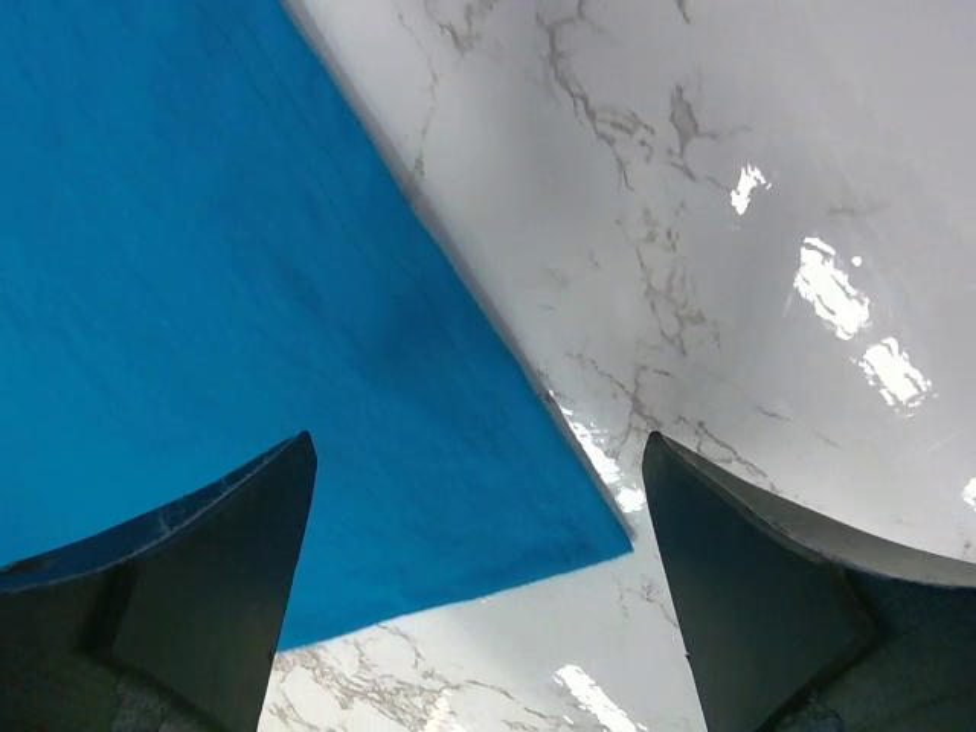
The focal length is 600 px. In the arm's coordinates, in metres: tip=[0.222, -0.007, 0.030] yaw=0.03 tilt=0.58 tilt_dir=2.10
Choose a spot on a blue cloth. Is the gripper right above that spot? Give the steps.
Blue cloth: at (224, 282)
Where the gripper would land: (498, 417)
Error right in the image ≈ -0.081 m
Error up in the image ≈ 0.033 m
Image right, in the arm's axes = (cos(yaw), sin(yaw)) = (cos(0.03), sin(0.03)) = (1.000, 0.030)
Image up, in the arm's axes = (-sin(yaw), cos(yaw)) = (-0.030, 1.000)
Move = error right × image right + error up × image up = -0.081 × (1.000, 0.030) + 0.033 × (-0.030, 1.000) = (-0.082, 0.031) m
New position = tip + move = (0.222, -0.007) + (-0.082, 0.031) = (0.140, 0.024) m
Length of the move = √((-0.082)² + 0.031²) = 0.088 m
Lined up (within 0.02 m)? 0.088 ≥ 0.02, so no
